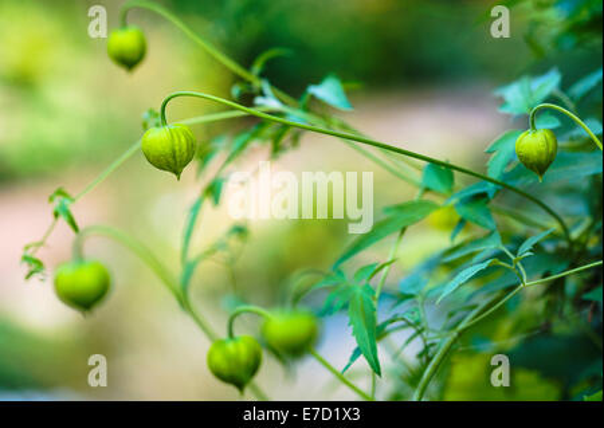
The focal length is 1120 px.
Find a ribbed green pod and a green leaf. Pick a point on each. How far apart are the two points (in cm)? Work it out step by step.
Ribbed green pod: at (169, 148), depth ≈ 36.0 cm
Green leaf: at (389, 226), depth ≈ 42.3 cm
Difference in the image plane ≈ 8.0 cm
Depth difference = 42.3 - 36.0 = 6.3 cm
Straight-line distance = √(difference in the image plane² + depth difference²) = √(8.0² + 6.3²) = 10.2 cm
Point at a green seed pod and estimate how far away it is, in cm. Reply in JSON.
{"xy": [290, 332], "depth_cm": 43.4}
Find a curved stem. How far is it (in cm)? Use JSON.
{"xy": [369, 144], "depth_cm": 36.5}
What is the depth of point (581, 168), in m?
0.425
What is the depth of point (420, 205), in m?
0.426
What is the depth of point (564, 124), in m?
0.444
